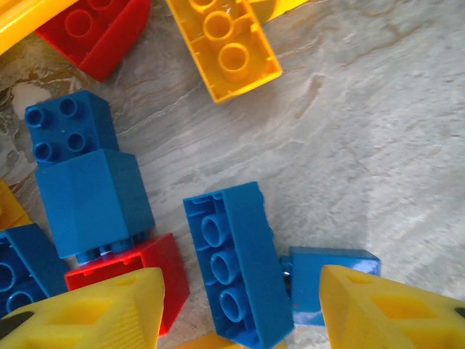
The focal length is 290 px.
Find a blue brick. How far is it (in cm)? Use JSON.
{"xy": [231, 232], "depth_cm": 11.6}
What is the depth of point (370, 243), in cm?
13.8
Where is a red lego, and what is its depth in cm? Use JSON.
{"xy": [94, 32], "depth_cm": 12.9}
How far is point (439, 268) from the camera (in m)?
0.136
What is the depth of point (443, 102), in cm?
13.7
